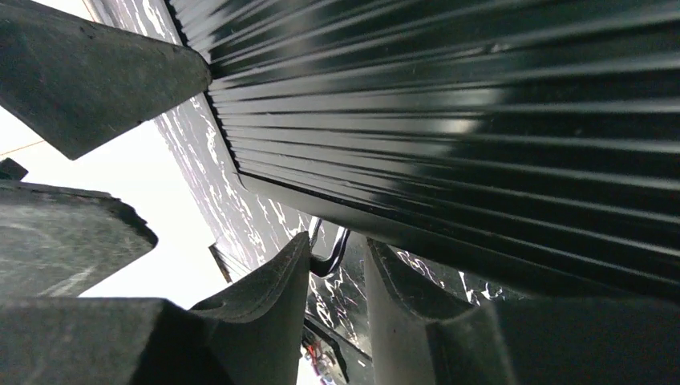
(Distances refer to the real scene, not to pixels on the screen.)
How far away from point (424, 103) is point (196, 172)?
0.518 m

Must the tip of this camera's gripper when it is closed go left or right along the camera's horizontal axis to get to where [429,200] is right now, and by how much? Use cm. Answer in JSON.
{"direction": "right", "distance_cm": 2.7}

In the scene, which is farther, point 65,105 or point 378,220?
point 65,105

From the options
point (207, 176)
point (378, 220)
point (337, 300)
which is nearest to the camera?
point (378, 220)

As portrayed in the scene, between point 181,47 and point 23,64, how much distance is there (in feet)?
0.174

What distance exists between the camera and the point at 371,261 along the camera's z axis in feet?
0.352

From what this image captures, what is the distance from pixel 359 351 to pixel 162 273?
467 mm

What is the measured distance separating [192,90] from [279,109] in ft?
0.154

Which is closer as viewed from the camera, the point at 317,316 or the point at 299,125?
the point at 299,125

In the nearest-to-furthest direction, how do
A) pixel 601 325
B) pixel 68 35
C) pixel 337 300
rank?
1. pixel 601 325
2. pixel 68 35
3. pixel 337 300

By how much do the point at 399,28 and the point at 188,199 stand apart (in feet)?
2.196

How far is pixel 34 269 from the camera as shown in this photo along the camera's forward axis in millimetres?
64

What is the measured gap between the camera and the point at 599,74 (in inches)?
1.62

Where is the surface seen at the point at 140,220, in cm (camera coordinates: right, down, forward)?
(-3.8, 0.5, 6.6)

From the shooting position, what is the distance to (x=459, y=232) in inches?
2.81

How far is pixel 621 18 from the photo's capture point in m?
0.038

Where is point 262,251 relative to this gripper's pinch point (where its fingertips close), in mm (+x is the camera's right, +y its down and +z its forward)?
(-92, 53, 297)

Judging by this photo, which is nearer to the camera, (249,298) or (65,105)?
(249,298)

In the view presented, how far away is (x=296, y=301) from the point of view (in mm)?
96

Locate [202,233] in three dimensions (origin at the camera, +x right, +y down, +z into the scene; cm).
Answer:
(-27.5, 7.5, 68.9)

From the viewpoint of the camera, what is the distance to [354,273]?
10.77 inches

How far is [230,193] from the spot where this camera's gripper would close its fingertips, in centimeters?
31.0

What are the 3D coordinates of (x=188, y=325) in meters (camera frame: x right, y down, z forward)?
(-0.016, 0.014, 0.037)

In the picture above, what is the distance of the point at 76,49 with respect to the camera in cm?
11.7

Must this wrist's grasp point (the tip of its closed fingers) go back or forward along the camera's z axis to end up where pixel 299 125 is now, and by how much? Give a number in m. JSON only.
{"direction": "back", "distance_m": 0.049}

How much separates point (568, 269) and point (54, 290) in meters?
0.094

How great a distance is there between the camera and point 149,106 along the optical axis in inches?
5.21
